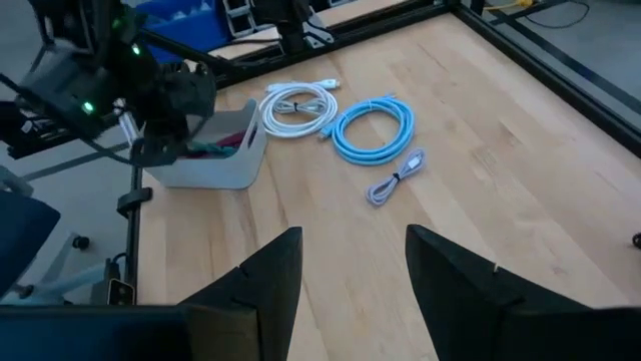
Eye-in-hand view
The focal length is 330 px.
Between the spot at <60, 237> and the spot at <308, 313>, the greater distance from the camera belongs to the spot at <60, 237>.
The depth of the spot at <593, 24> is 207.0 cm.
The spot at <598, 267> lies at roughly 37.0 cm from the camera.
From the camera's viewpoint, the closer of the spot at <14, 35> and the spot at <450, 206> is the spot at <450, 206>.
